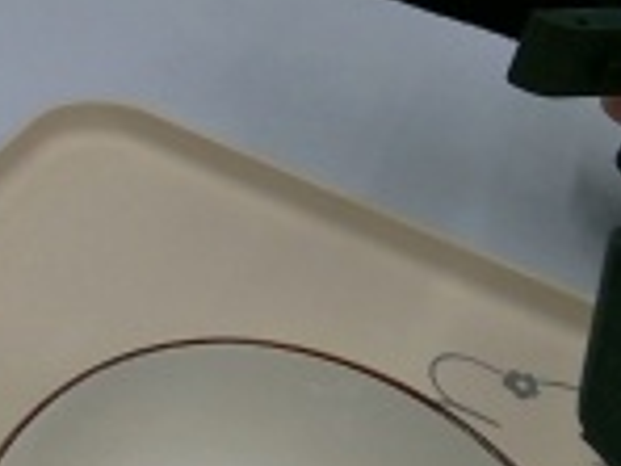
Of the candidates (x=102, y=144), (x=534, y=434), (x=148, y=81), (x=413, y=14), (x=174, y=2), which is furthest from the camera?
(x=413, y=14)

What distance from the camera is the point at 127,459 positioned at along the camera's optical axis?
0.187 metres

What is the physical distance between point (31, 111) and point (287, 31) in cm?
15.2

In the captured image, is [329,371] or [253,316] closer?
[329,371]

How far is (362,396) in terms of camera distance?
0.650 ft

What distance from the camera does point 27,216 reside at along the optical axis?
0.295 meters

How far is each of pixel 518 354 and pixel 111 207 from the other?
0.142m

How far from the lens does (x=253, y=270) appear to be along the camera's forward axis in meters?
0.312

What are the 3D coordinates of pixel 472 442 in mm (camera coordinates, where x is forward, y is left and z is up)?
(196, -31, -42)

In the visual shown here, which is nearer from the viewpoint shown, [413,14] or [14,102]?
[14,102]

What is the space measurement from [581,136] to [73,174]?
0.240 meters

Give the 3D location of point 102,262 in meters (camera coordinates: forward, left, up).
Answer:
(0.292, 0.067, -0.010)

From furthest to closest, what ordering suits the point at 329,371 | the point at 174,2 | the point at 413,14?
the point at 413,14, the point at 174,2, the point at 329,371

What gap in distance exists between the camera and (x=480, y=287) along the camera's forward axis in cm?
33.7

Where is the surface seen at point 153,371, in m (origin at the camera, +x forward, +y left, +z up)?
(0.185, 0.032, -0.028)

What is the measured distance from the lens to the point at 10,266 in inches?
10.89

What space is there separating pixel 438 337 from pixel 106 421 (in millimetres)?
156

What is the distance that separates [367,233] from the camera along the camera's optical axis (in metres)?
0.340

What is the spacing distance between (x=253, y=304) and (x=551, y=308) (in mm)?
104

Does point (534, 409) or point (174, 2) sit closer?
point (534, 409)

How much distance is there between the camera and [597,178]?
42.2 centimetres

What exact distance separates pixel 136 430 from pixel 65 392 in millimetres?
22

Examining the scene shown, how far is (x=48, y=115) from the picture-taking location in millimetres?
323
